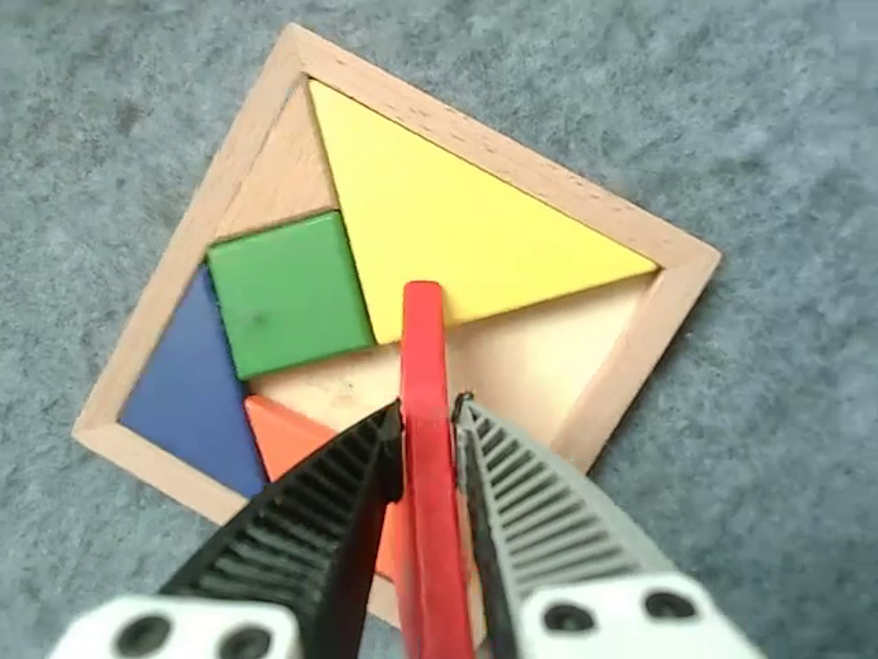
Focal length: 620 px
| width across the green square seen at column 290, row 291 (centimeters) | 3.6 |
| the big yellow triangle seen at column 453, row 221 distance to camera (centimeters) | 14.8 |
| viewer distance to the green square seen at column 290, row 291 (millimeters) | 153 |
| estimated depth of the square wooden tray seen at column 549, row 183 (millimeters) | 145 |
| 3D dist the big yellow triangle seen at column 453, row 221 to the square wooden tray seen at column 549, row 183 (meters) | 0.024 |
